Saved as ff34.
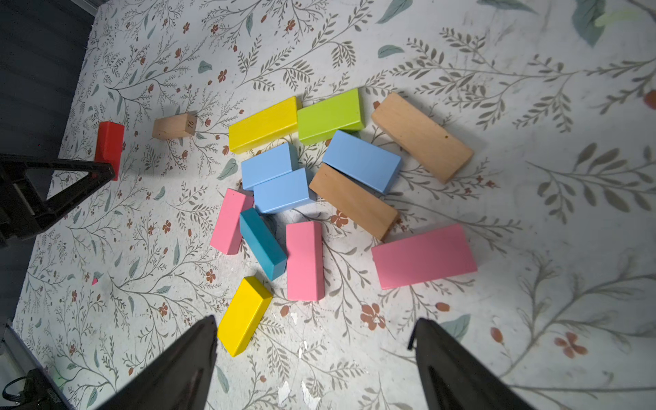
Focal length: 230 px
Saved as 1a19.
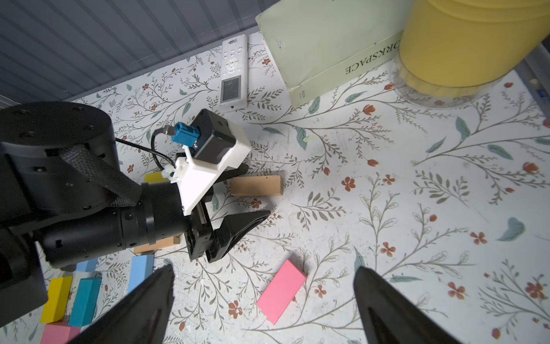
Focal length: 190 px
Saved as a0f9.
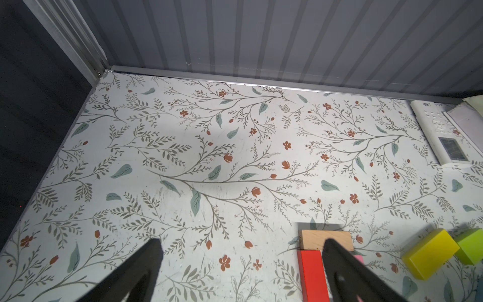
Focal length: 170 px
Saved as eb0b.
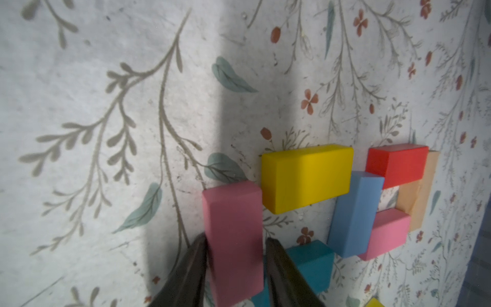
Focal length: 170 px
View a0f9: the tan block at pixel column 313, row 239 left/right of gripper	right
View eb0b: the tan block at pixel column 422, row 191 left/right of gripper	right
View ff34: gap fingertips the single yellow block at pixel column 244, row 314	14.1 centimetres
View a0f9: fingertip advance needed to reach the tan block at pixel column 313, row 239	10.1 centimetres
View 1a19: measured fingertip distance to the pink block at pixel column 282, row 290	15.2 centimetres
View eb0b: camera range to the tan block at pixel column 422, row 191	16.4 centimetres
